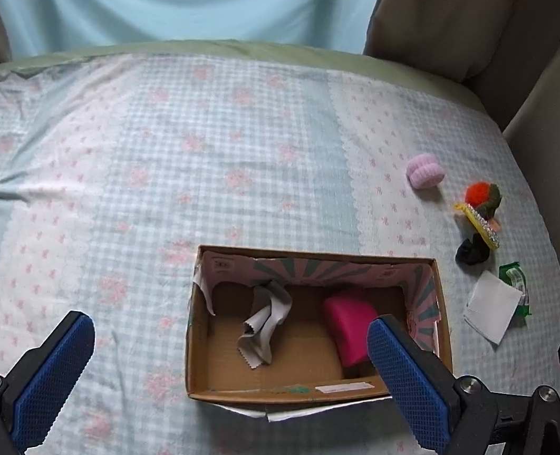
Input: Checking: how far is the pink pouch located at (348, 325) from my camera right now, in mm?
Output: 405
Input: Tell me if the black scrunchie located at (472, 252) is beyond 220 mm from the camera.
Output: yes
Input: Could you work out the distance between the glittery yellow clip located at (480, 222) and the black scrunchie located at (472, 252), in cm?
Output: 5.5
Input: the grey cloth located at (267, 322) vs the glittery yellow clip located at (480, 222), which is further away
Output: glittery yellow clip
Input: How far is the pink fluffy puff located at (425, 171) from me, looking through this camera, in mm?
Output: 553
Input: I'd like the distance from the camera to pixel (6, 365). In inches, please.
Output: 12.6
